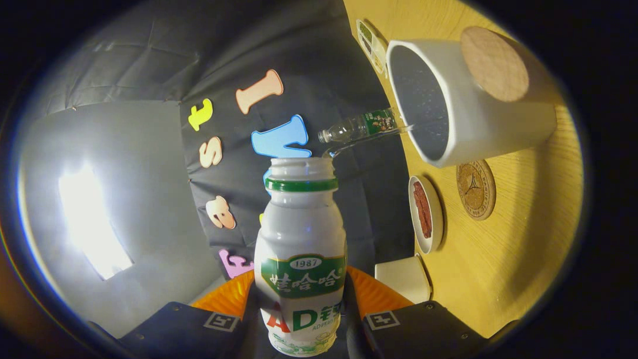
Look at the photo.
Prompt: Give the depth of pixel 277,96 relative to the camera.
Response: About 81.6 centimeters.

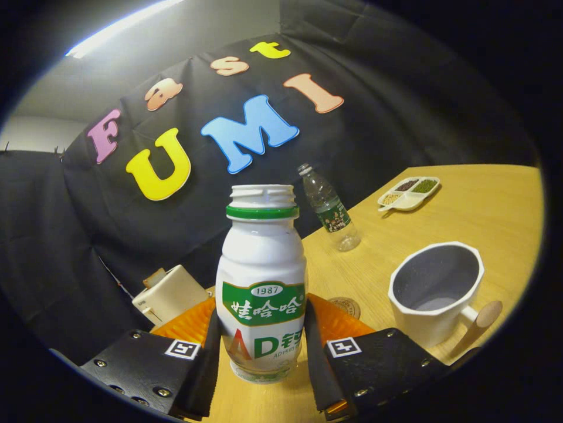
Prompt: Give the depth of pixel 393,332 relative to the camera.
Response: About 6.2 centimeters.

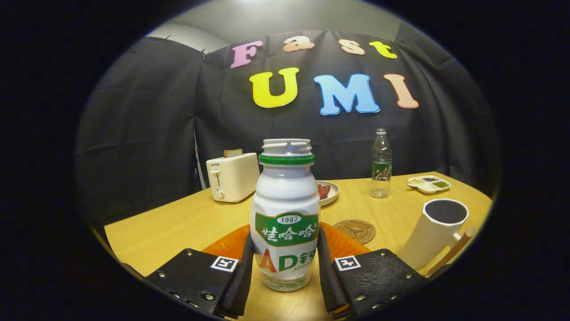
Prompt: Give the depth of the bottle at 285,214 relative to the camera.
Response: About 8.8 centimeters.

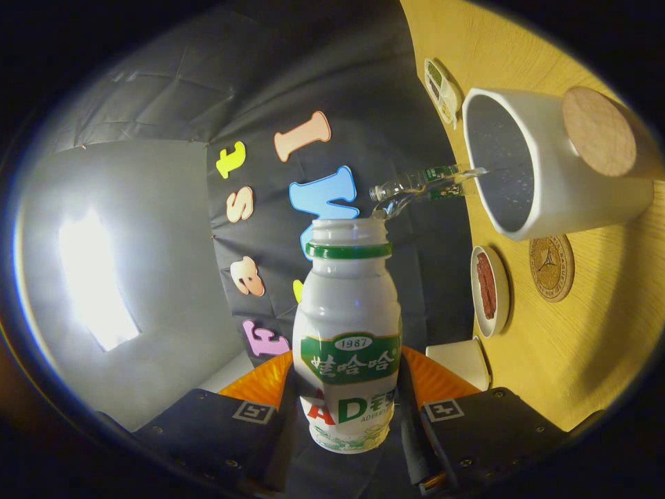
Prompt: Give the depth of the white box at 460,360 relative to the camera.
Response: About 38.2 centimeters.

